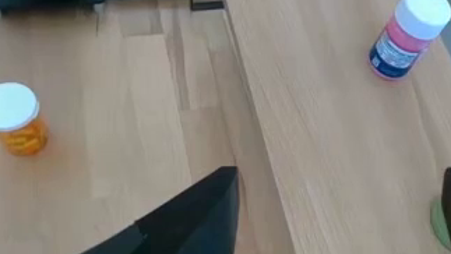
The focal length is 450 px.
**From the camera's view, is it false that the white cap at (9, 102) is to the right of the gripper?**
yes

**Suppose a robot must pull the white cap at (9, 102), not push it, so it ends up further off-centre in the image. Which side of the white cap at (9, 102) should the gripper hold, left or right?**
left

